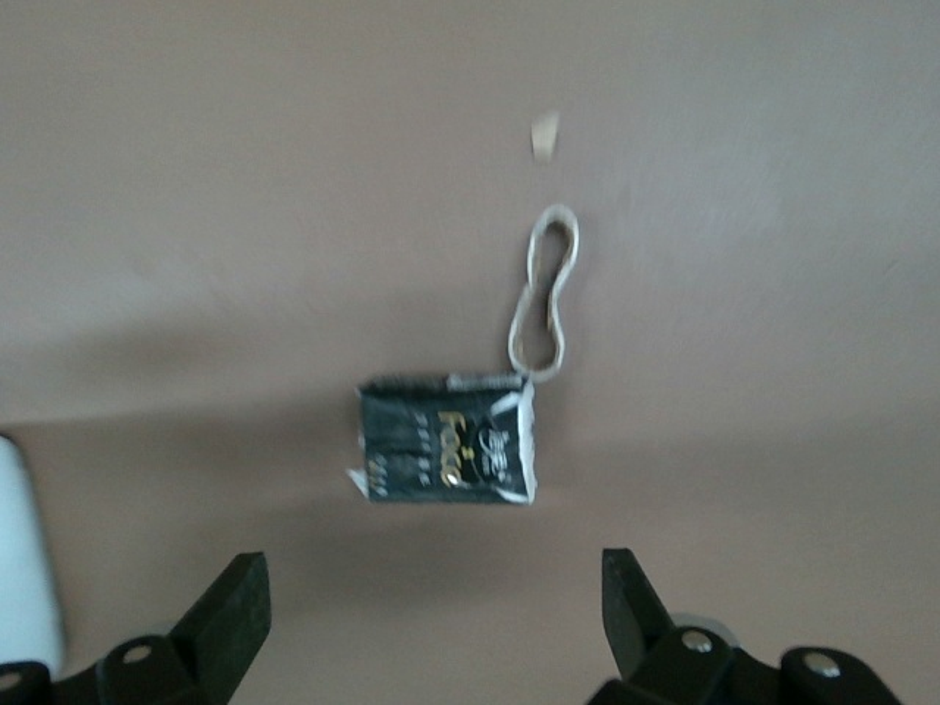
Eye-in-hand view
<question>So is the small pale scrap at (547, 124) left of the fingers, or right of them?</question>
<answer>right</answer>
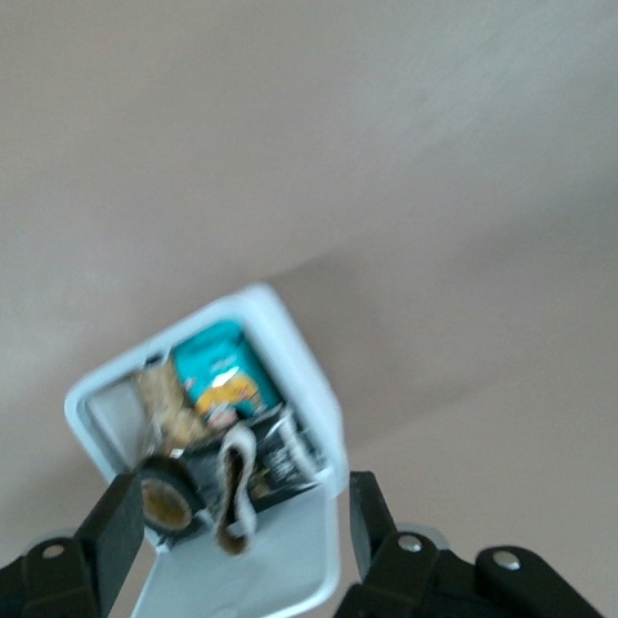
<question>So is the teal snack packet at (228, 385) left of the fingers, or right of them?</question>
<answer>left</answer>
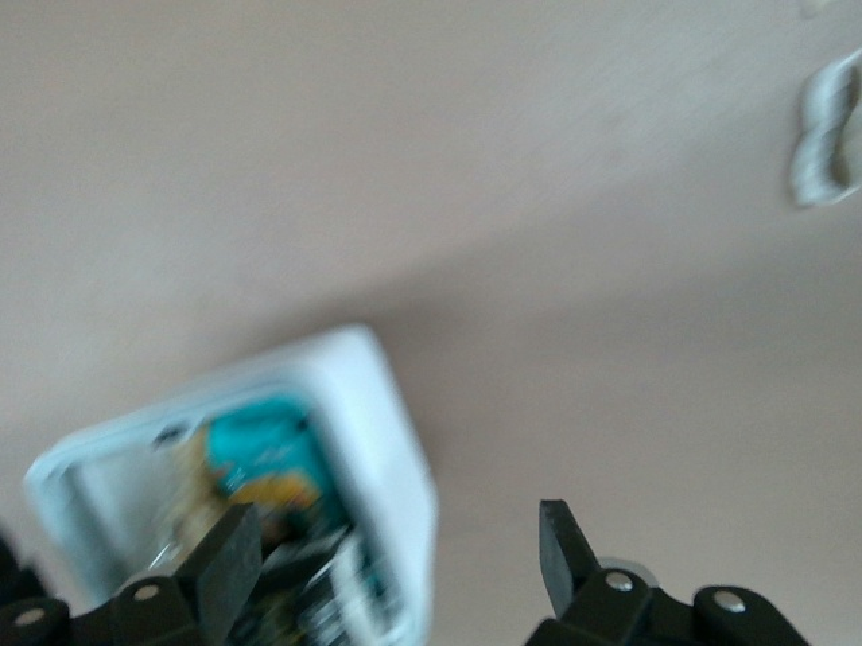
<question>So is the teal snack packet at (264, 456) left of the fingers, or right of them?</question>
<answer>left</answer>
